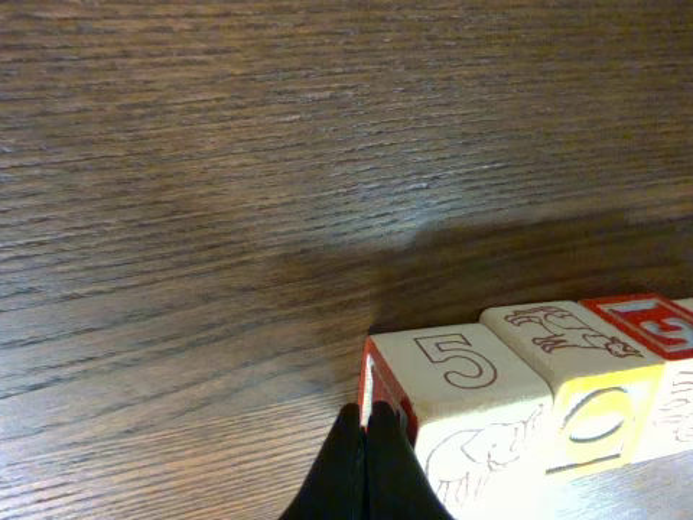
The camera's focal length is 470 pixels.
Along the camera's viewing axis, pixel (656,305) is 4.9 inches out.
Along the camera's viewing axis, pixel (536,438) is 3.7 inches out.
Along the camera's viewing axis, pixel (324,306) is 4.1 inches out.
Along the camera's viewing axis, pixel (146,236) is 3.4 inches out.
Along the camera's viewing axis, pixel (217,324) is 3.9 inches out.
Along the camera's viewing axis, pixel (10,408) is 3.6 inches out.
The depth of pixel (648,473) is 7.0 inches.
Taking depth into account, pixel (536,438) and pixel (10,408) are 4.1 inches apart.
